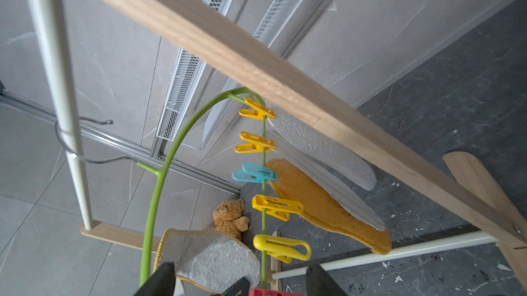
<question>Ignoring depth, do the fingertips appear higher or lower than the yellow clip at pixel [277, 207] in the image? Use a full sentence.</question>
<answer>The fingertips are lower in the image.</answer>
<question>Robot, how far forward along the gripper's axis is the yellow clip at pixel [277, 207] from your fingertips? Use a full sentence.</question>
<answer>The gripper's remaining advance to be level with the yellow clip at pixel [277, 207] is 0.107 meters.</answer>
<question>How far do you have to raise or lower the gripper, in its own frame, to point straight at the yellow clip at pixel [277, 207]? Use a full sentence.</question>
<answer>In the tool frame, the vertical correction needed to align with the yellow clip at pixel [277, 207] is 0.051 meters down.</answer>
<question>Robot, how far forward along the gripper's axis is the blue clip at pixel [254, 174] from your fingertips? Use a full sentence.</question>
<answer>The gripper's remaining advance to be level with the blue clip at pixel [254, 174] is 0.132 meters.</answer>
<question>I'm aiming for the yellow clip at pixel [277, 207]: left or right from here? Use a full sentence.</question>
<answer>To center on the yellow clip at pixel [277, 207], the arm must translate right.</answer>
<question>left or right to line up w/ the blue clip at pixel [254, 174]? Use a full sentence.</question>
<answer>With the gripper as reference, the blue clip at pixel [254, 174] sits to the right.</answer>
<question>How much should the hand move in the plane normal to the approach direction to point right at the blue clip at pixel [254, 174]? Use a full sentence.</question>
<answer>Aligning the claw with the blue clip at pixel [254, 174] in the gripper's own frame takes 0.011 meters right and 0.027 meters down.</answer>
